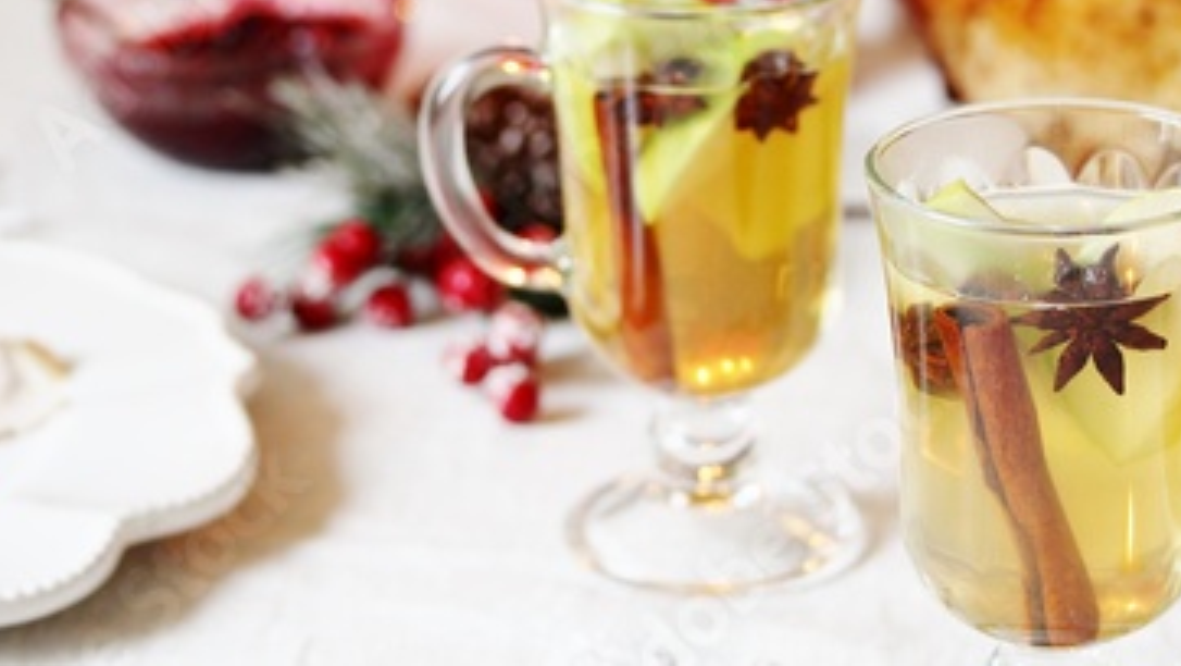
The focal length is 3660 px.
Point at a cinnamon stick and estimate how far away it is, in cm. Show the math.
Location: (1022, 475)
Edges: (967, 308), (1074, 644)
Span in the image = sqrt((1074 - 967)**2 + (644 - 308)**2) = 353 px
Real span ~ 7.1 cm
Distance from the camera = focal length * real span / span in the image = 3660 * 7.1 / 353 = 73.6 cm
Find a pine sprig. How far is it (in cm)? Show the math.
Location: (363, 155)
Edges: (305, 79), (435, 239)
Span in the image = sqrt((435 - 305)**2 + (239 - 79)**2) = 206 px
Real span ~ 5.5 cm
Distance from the camera = focal length * real span / span in the image = 3660 * 5.5 / 206 = 97.7 cm
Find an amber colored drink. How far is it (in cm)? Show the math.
Location: (1061, 419)
Edges: (1042, 644), (1078, 187)
Span in the image = sqrt((1078 - 1042)**2 + (644 - 187)**2) = 458 px
Real span ~ 9.3 cm
Distance from the camera = focal length * real span / span in the image = 3660 * 9.3 / 458 = 74.3 cm
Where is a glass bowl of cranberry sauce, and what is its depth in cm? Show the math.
Location: (230, 50)
Edges: (79, 70), (406, 21)
Span in the image = sqrt((406 - 79)**2 + (70 - 21)**2) = 331 px
Real span ~ 9.3 cm
Distance from the camera = focal length * real span / span in the image = 3660 * 9.3 / 331 = 102.8 cm
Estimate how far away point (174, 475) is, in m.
0.836
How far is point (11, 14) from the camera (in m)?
1.150
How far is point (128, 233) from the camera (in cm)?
99.6
